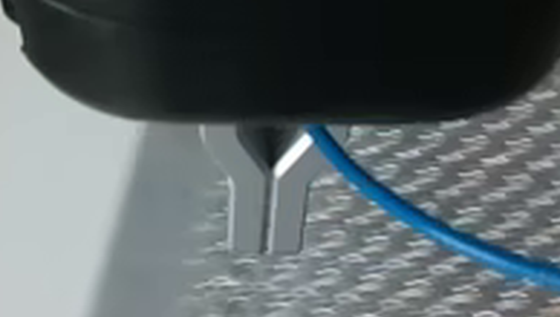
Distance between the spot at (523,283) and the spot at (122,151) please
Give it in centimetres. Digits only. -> 21.4
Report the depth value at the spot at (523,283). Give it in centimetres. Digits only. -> 39.4
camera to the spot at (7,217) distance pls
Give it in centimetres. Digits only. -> 45.9
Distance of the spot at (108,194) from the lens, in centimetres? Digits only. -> 45.7
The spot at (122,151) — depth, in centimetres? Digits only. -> 47.0
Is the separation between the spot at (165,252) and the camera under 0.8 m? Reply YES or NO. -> YES
